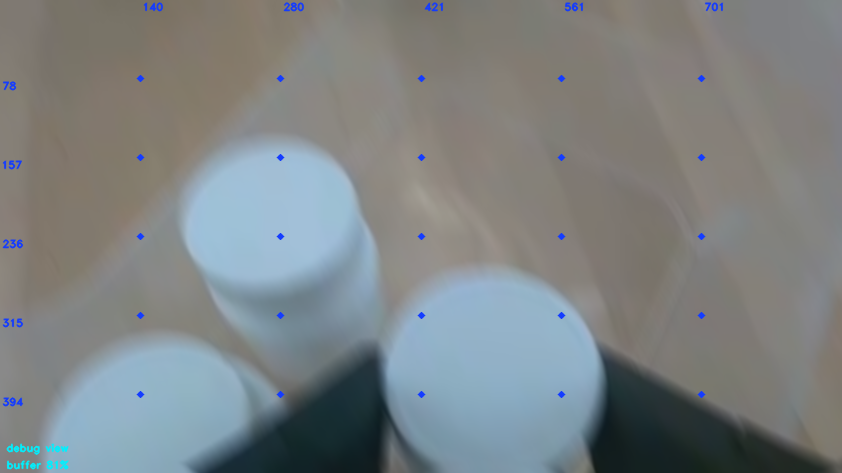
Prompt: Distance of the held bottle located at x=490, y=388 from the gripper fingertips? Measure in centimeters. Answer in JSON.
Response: {"value_cm": 1.6}

